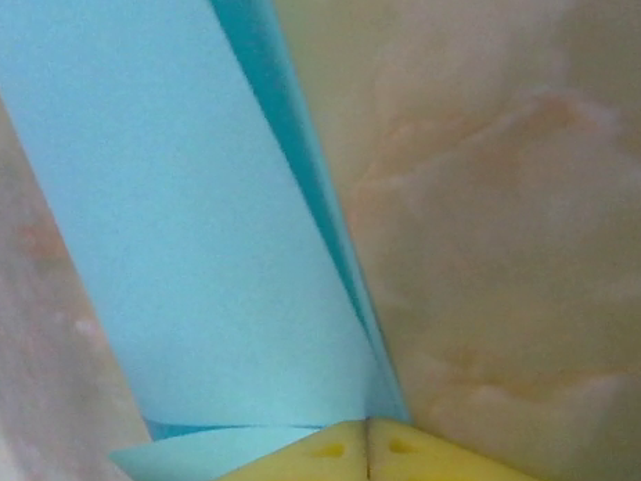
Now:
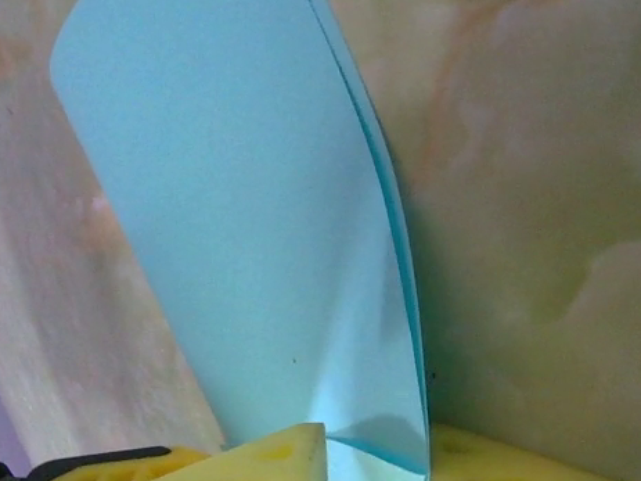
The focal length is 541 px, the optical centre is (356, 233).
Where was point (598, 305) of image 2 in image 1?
out of view
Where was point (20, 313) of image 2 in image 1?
out of view
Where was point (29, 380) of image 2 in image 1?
out of view
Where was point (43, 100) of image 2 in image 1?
[29, 219]
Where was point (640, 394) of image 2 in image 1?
out of view
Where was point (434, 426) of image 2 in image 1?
on the gripper
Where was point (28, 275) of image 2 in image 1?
out of view
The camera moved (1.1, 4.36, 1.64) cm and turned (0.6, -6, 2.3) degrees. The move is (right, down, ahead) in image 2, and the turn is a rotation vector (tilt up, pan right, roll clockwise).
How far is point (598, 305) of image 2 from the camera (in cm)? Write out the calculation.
Match in image 1: out of view, so can't triangulate
Depth by eye ≈ 6.2 cm
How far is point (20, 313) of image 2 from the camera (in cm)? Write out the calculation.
Match in image 1: out of view, so can't triangulate
Depth by eye ≈ 32.2 cm
